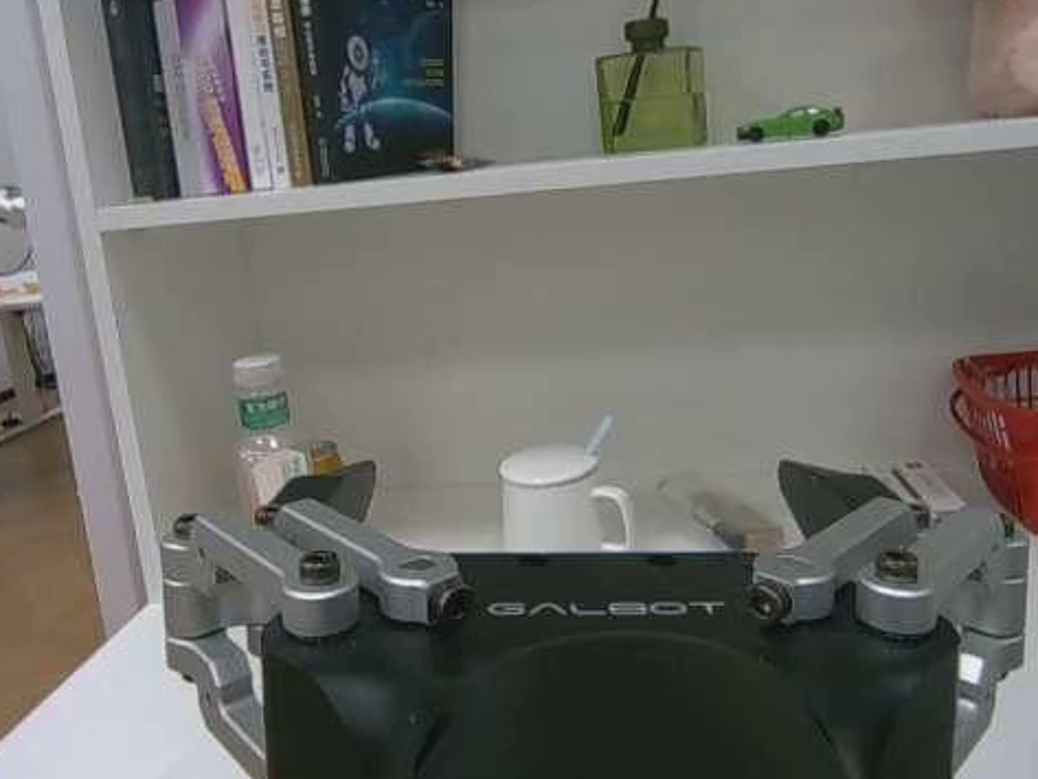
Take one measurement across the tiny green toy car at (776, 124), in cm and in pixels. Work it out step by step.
Real span ≈ 3.1 cm
Edge pixels: (737, 127), (842, 120)
Span in the image = √((842 − 737)² + (127 − 120)²) = 105 px
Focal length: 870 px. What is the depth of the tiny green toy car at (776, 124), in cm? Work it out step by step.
Distance from the camera = focal length × real span / span in the image = 870 × 3.1 / 105 = 25.7 cm
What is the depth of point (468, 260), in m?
0.356
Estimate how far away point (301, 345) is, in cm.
37.3
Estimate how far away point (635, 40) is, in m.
0.309
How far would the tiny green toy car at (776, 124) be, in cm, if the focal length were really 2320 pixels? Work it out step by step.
Distance from the camera = focal length × real span / span in the image = 2320 × 3.1 / 105 = 68.5 cm
